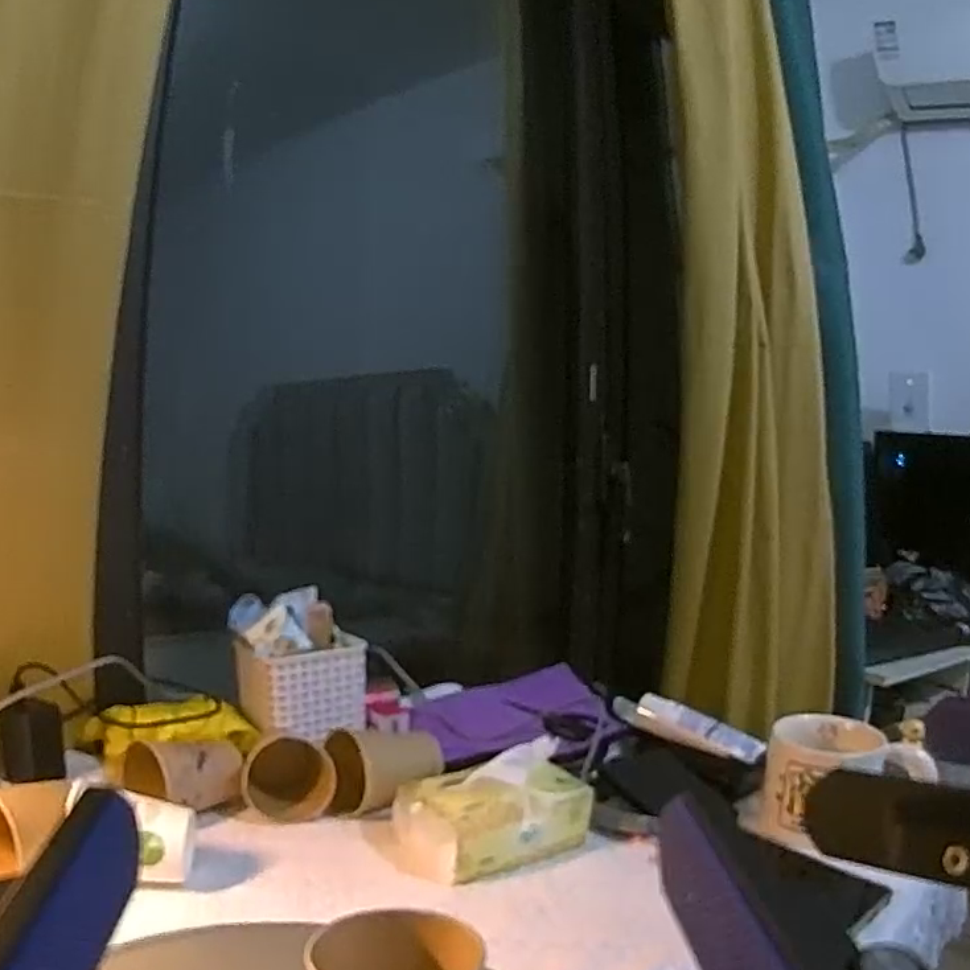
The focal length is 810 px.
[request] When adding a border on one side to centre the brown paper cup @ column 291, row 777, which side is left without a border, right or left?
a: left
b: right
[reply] b
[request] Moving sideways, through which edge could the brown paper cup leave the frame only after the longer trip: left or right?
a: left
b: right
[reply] b
